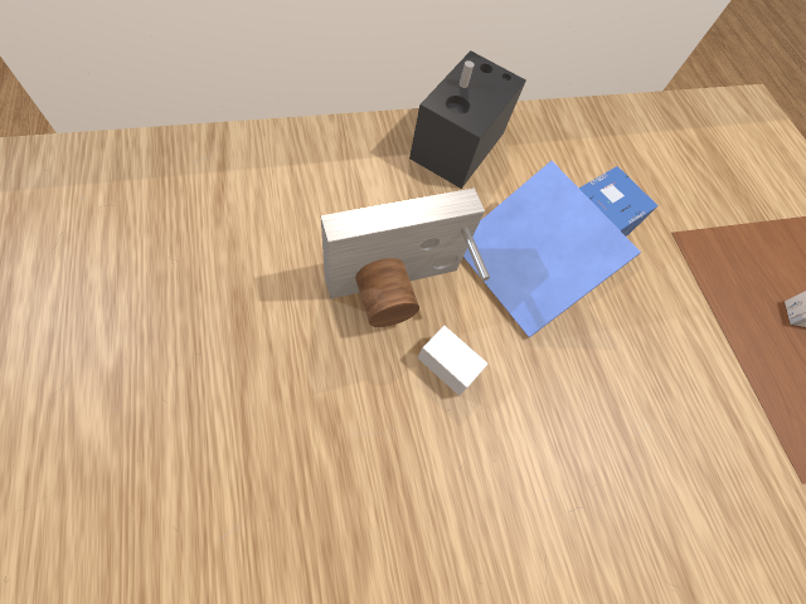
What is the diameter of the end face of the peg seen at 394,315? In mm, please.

47 millimetres

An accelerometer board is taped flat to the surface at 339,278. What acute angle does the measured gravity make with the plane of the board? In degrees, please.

0 degrees

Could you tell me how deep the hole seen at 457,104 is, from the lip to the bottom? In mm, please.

9 millimetres

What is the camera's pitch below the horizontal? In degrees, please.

64 degrees

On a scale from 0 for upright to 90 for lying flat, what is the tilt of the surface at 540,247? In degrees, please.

57 degrees

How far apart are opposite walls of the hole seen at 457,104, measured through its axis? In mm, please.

26 millimetres

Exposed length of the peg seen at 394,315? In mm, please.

46 millimetres

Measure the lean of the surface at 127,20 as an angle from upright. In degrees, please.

0 degrees

